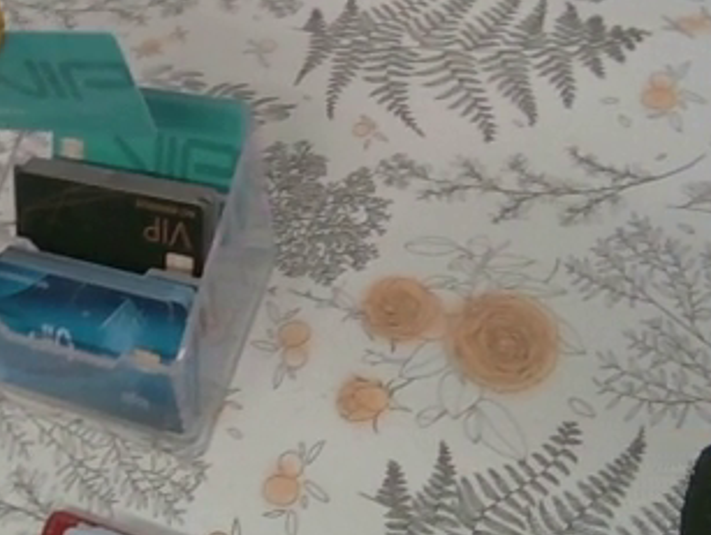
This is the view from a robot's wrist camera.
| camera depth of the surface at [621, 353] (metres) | 0.351 |
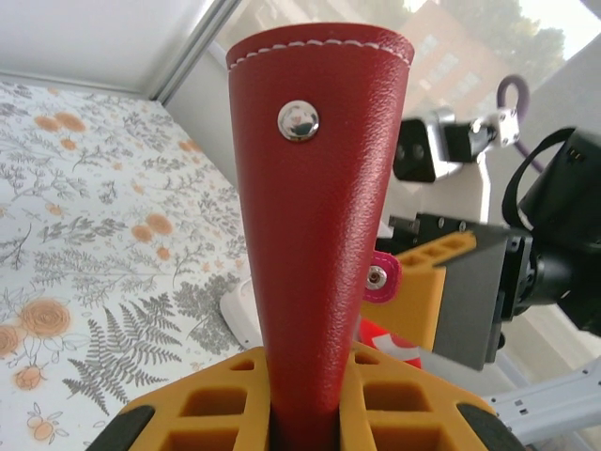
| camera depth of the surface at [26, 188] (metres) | 0.413 |
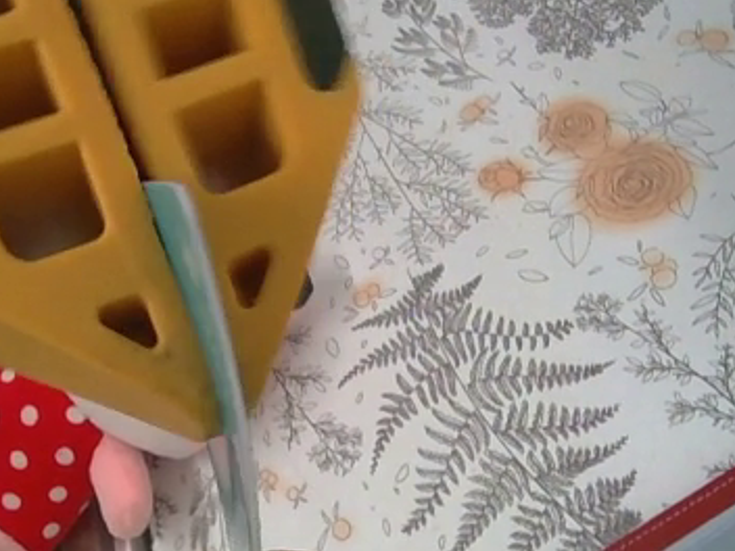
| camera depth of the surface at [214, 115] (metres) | 0.087 |
